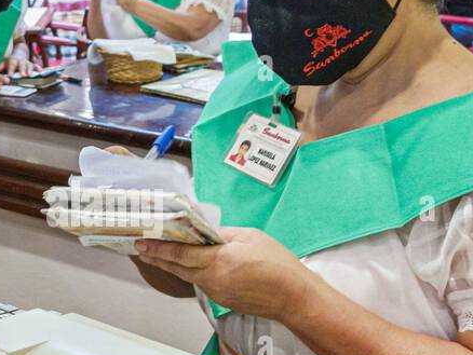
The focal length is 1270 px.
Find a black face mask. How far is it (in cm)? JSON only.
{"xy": [319, 28], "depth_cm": 125.3}
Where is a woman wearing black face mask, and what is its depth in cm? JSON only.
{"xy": [393, 219], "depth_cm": 119.9}
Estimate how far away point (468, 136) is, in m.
1.186
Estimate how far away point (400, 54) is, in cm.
127.0
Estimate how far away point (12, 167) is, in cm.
244.9
